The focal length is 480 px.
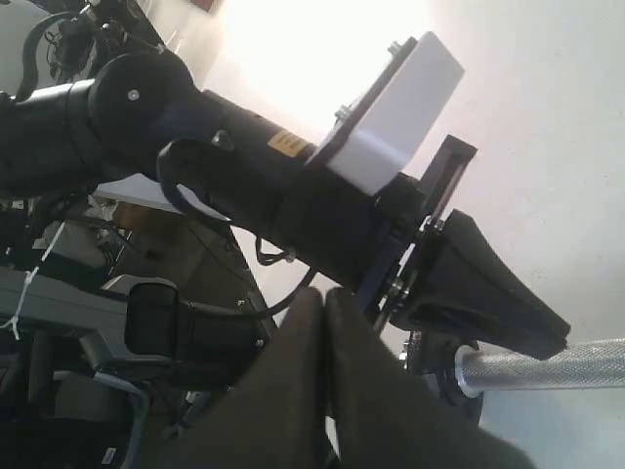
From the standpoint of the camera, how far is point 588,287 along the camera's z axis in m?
0.314

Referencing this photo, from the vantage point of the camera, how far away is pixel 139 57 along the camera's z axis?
0.789 feet

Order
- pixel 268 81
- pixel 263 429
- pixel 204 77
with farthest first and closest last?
pixel 204 77 > pixel 268 81 > pixel 263 429

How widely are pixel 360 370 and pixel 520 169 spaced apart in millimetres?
345

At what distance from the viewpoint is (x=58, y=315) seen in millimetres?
431

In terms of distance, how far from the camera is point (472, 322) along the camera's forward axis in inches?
8.81

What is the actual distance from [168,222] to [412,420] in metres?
3.422

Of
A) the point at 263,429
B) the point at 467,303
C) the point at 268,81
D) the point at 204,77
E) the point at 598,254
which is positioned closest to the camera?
the point at 263,429

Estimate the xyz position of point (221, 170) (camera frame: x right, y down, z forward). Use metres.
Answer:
(-0.043, -0.021, 0.232)

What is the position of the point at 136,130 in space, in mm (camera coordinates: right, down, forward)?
(-89, -43, 246)

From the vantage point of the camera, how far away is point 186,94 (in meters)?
0.244

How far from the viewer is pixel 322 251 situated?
224 millimetres

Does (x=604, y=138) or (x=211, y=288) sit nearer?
(x=604, y=138)

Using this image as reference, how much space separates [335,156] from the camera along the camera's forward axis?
20.2 centimetres

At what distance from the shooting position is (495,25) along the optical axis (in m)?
0.457

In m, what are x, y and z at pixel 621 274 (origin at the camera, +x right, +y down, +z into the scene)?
(0.193, 0.037, 0.302)

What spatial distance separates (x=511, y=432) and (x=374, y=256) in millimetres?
188

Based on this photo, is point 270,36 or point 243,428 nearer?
point 243,428

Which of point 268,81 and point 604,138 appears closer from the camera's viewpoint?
point 604,138

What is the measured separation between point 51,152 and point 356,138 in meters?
0.173

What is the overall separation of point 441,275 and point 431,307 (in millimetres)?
21

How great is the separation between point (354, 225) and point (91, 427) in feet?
5.197

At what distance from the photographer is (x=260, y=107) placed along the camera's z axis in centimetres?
79.1
